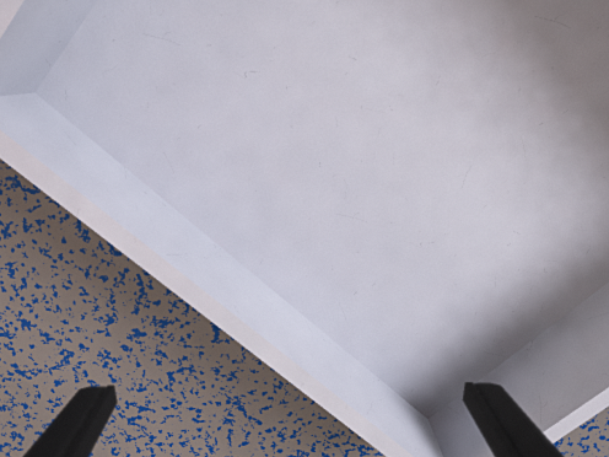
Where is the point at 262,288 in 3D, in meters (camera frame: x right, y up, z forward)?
(-0.019, -0.026, 0.204)

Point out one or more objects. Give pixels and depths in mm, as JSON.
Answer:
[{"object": "tray", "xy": [384, 154], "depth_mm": 194}]

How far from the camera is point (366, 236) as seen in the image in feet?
0.673

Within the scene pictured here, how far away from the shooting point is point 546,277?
0.215 metres

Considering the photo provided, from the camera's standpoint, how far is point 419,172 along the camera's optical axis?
0.197 meters

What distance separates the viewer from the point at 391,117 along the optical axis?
0.623 feet

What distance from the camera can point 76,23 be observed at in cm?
17.1

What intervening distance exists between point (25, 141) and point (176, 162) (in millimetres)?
57

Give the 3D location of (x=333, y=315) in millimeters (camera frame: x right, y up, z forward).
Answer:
(13, -40, 217)

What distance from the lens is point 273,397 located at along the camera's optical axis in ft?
0.767

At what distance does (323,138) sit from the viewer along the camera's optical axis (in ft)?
0.628

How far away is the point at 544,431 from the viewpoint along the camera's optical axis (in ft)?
0.613
